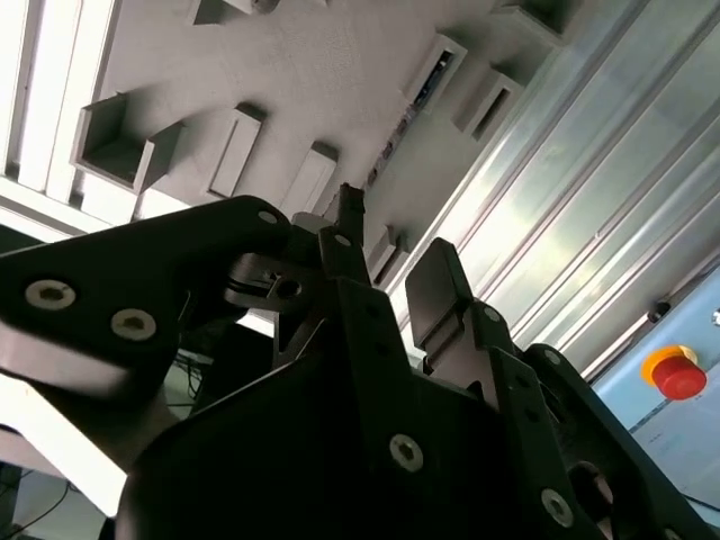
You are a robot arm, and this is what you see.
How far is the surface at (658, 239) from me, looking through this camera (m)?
0.297
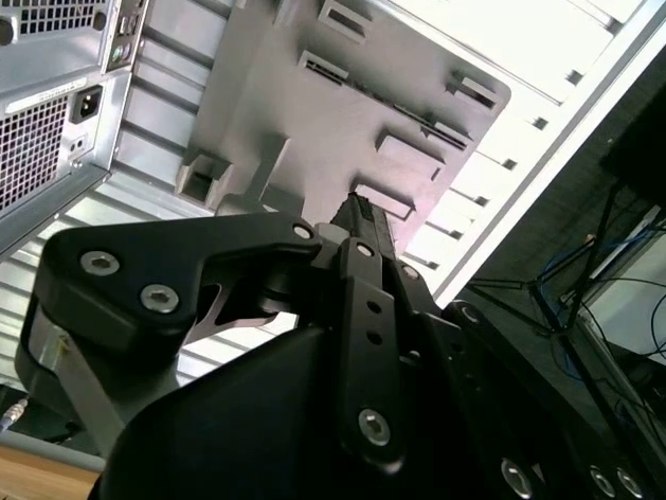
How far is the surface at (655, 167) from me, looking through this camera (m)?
1.048
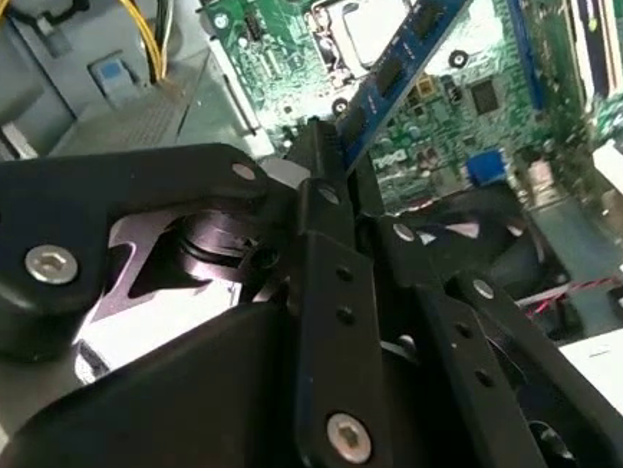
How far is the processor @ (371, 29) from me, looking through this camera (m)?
0.314
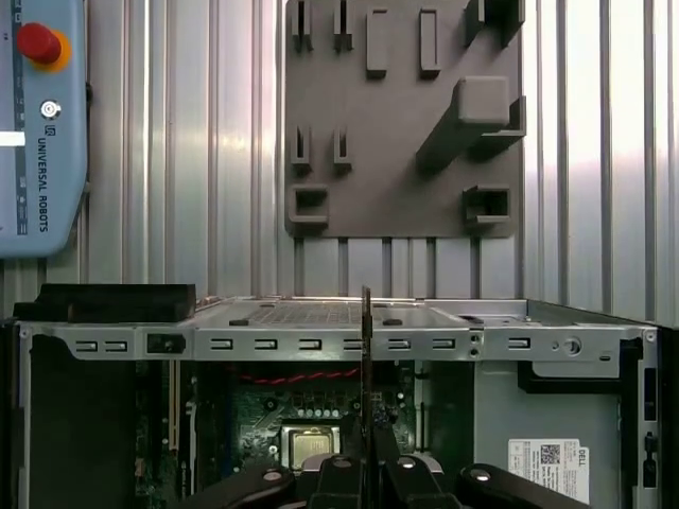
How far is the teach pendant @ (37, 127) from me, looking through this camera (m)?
0.349
